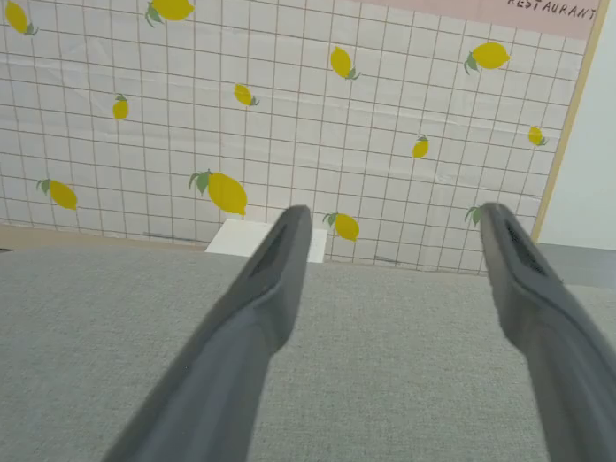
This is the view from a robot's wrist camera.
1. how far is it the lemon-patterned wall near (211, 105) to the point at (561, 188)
35.0in or so.
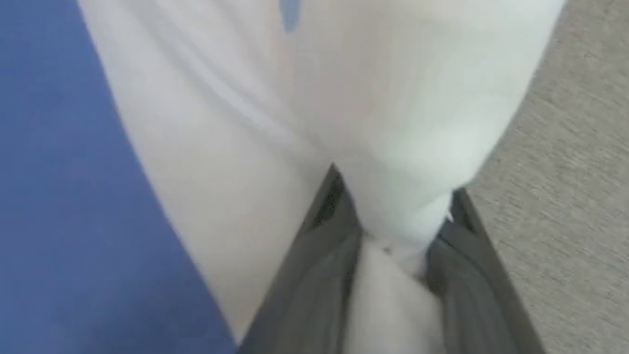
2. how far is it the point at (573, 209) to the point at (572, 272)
0.8in or so.
